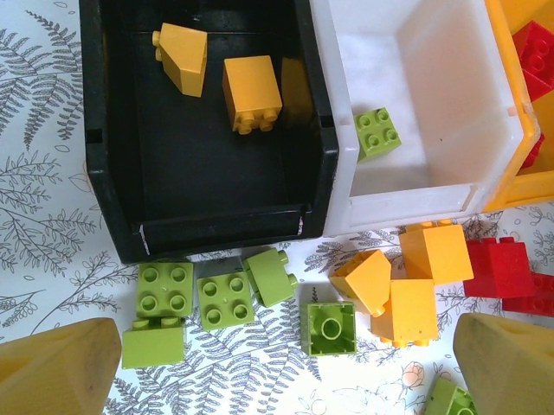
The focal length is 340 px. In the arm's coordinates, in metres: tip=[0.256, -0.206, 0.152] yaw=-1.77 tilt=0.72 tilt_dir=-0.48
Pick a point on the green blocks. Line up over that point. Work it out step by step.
Green blocks: at (225, 298)
Spot straight below the gripper: (240, 308)
Offset right in the picture ≈ -0.009 m
Offset up in the picture ≈ 0.006 m
Picture right, in the arm's axes = (cos(yaw), sin(yaw)) = (cos(-1.77), sin(-1.77)) = (-0.198, -0.980)
Picture up, in the arm's axes = (-sin(yaw), cos(yaw)) = (0.980, -0.198)
Move = offset right × picture right + offset up × picture up = -0.009 × (-0.198, -0.980) + 0.006 × (0.980, -0.198) = (0.008, 0.008) m
New position = tip + move = (0.256, -0.206) + (0.008, 0.008) = (0.264, -0.198) m
Length of the move = √(0.008² + 0.008²) = 0.011 m
Lined up to begin with (within 0.02 m)? 0.011 < 0.02, so yes
